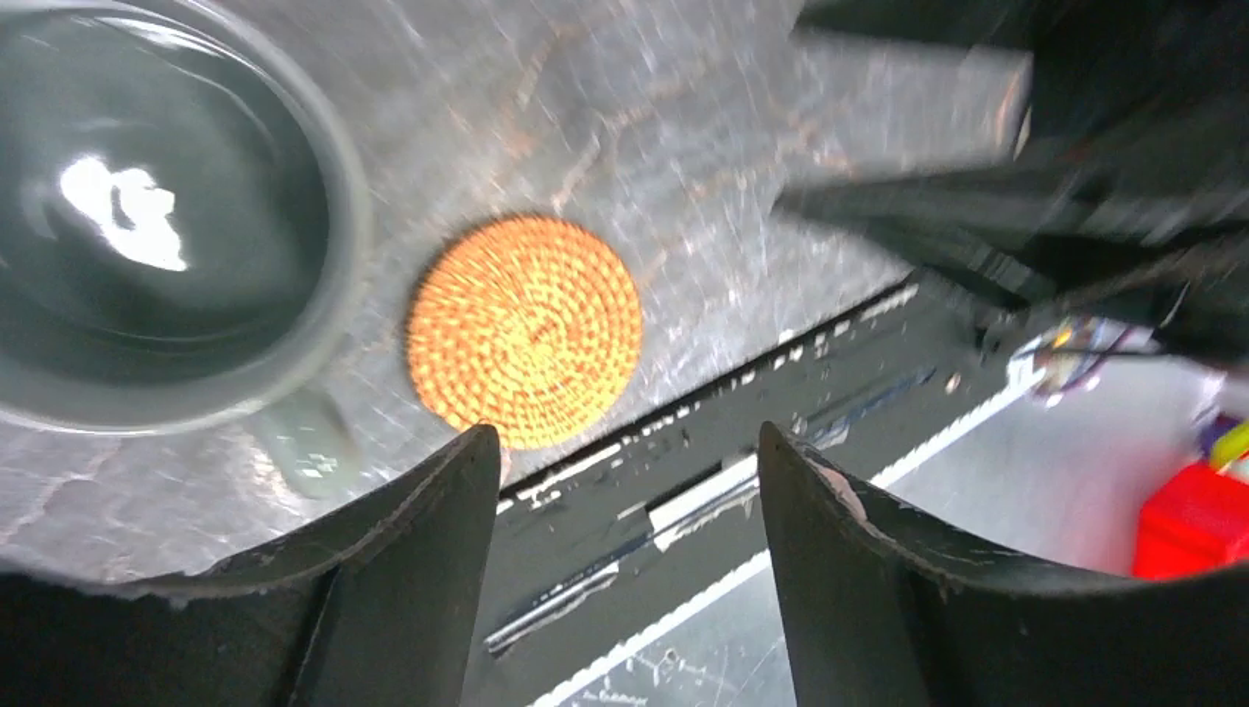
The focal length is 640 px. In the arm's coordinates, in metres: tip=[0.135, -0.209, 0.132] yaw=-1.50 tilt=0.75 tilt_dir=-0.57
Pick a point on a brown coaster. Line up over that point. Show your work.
Brown coaster: pixel (526, 310)
Going straight down, the gripper lands at: (482, 323)
Offset right in the image ≈ 0.018 m
Offset up in the image ≈ 0.003 m
Image right, in the arm's axes = (cos(yaw), sin(yaw)) = (cos(-1.50), sin(-1.50)) = (0.071, -0.997)
Image up, in the arm's axes = (-sin(yaw), cos(yaw)) = (0.997, 0.071)
Move = offset right · image right + offset up · image up = 0.018 · (0.071, -0.997) + 0.003 · (0.997, 0.071) = (0.004, -0.018) m
Target = tip + move = (0.135, -0.209) + (0.004, -0.018) = (0.139, -0.227) m
Distance to move = √(0.004² + (-0.018)²) = 0.018 m
Lined up before the move (within 0.02 m)? 0.018 < 0.02, so yes
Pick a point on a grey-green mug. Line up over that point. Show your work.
Grey-green mug: pixel (184, 198)
Going straight down, the gripper lands at: (482, 323)
Offset right in the image ≈ -0.089 m
Offset up in the image ≈ 0.051 m
Image right, in the arm's axes = (cos(yaw), sin(yaw)) = (cos(-1.50), sin(-1.50)) = (0.071, -0.997)
Image up, in the arm's axes = (-sin(yaw), cos(yaw)) = (0.997, 0.071)
Move = offset right · image right + offset up · image up = -0.089 · (0.071, -0.997) + 0.051 · (0.997, 0.071) = (0.045, 0.092) m
Target = tip + move = (0.135, -0.209) + (0.045, 0.092) = (0.180, -0.117) m
Distance to move = √(0.045² + 0.092²) = 0.102 m
Lined up before the move (within 0.02 m)? 0.102 ≥ 0.02, so no
